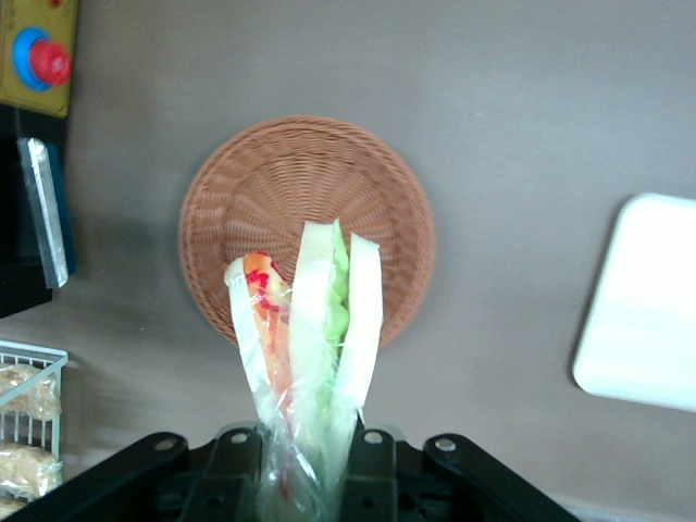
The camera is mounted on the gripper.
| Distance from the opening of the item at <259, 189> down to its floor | 46 mm |
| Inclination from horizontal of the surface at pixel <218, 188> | 55° |
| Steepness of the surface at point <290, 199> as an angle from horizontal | 1° |
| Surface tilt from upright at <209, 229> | 35° |
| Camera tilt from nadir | 12° |
